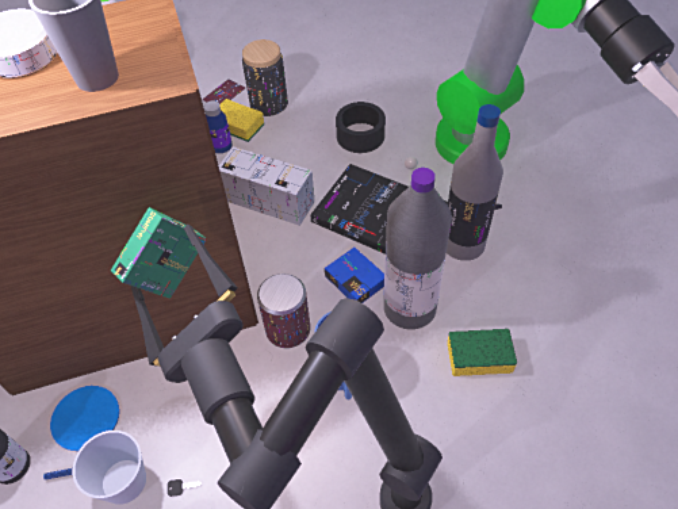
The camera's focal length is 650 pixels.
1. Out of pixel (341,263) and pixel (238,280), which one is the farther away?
Pixel (341,263)
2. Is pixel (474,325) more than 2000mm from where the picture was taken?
No
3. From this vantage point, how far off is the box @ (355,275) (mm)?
1085mm
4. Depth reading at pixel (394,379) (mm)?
998mm
